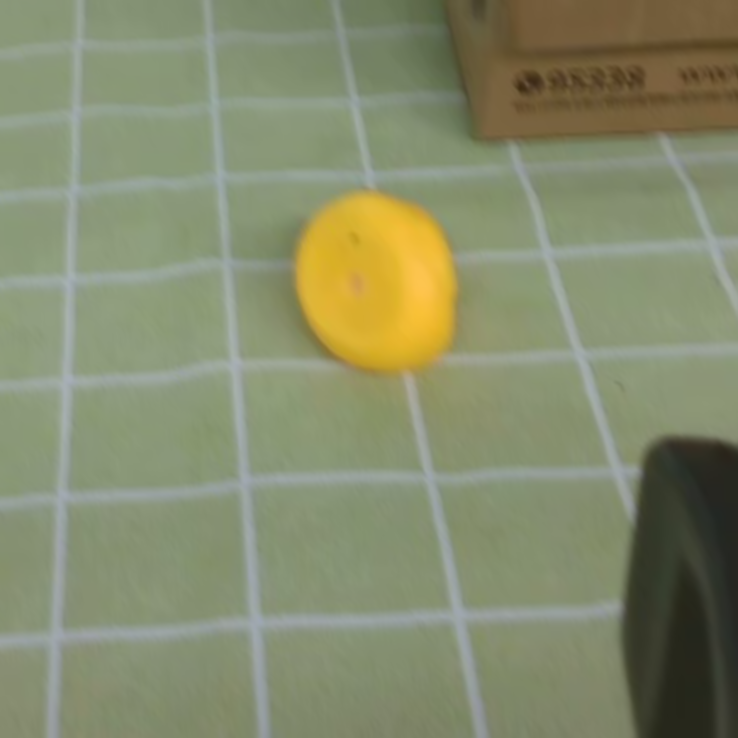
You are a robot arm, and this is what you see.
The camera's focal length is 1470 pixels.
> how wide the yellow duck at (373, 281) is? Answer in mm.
41 mm.
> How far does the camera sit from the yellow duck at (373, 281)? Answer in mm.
368 mm.
